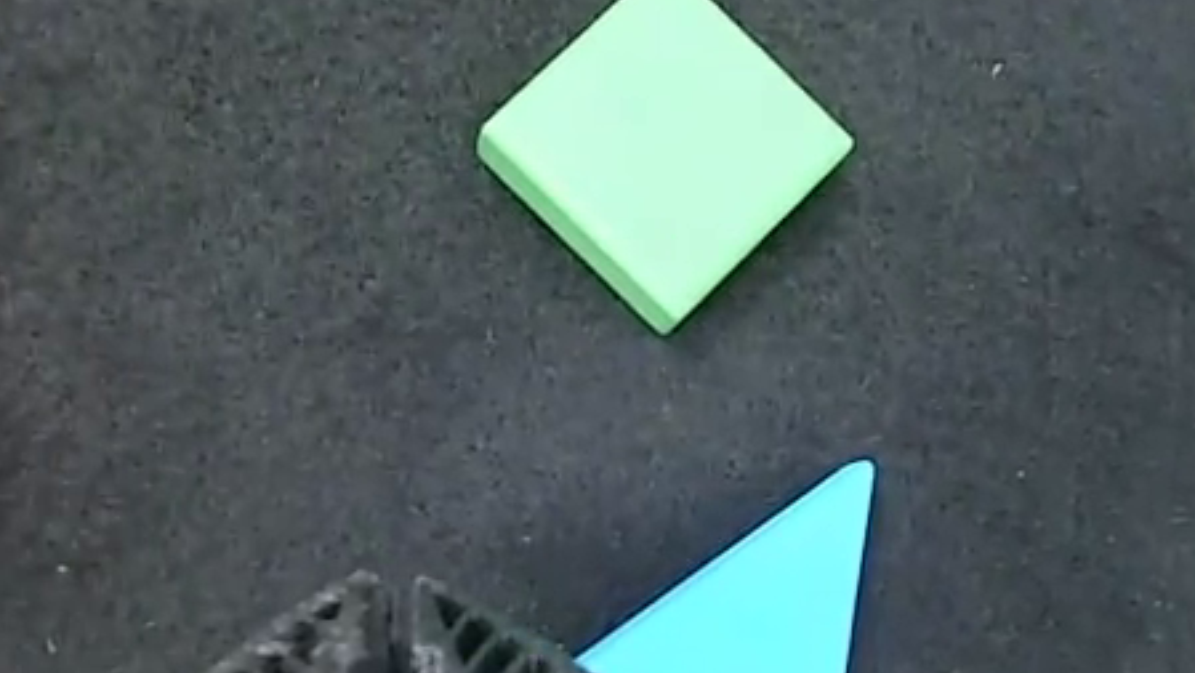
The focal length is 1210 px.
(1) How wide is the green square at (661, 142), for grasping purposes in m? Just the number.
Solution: 0.037
